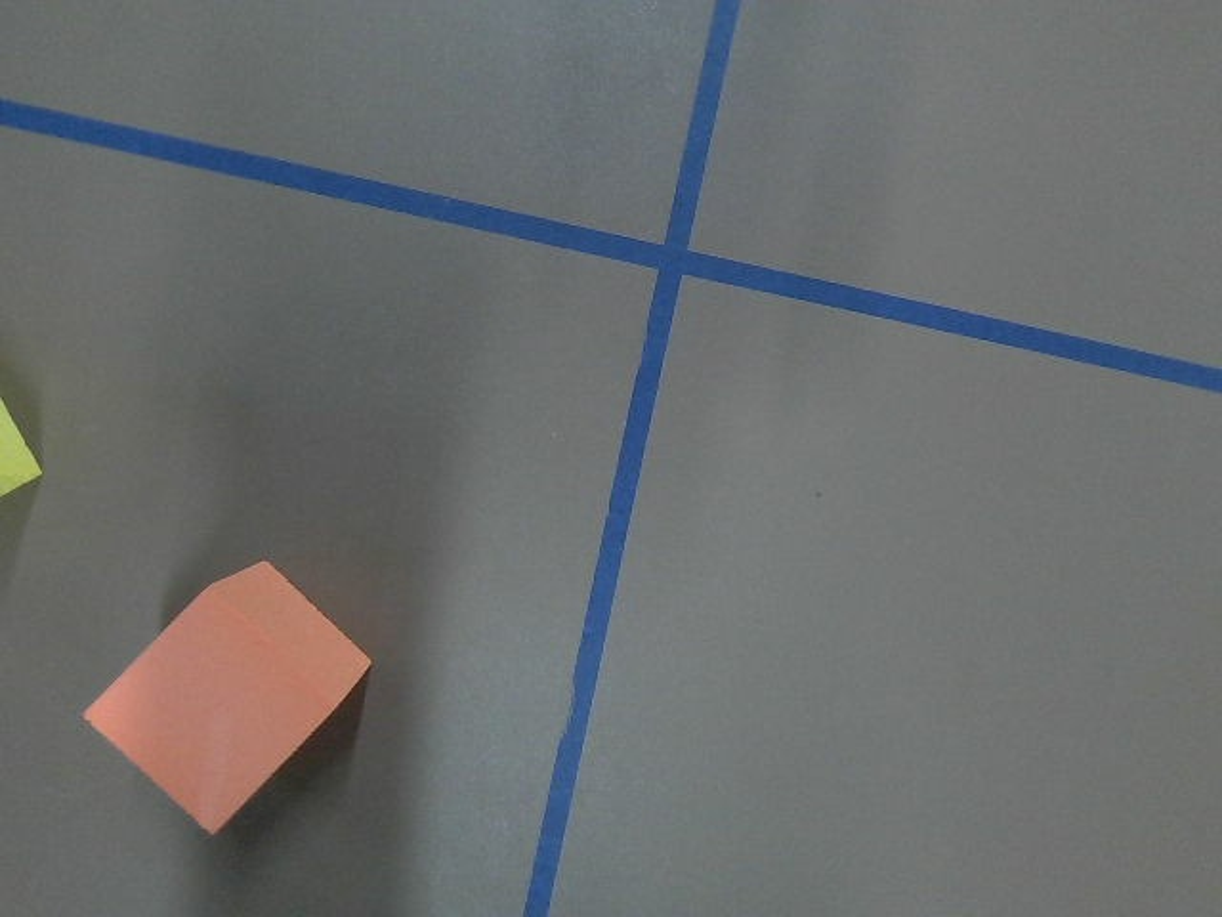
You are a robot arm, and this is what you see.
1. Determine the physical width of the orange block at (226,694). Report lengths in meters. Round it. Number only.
0.06
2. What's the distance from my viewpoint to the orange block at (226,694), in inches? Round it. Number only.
11
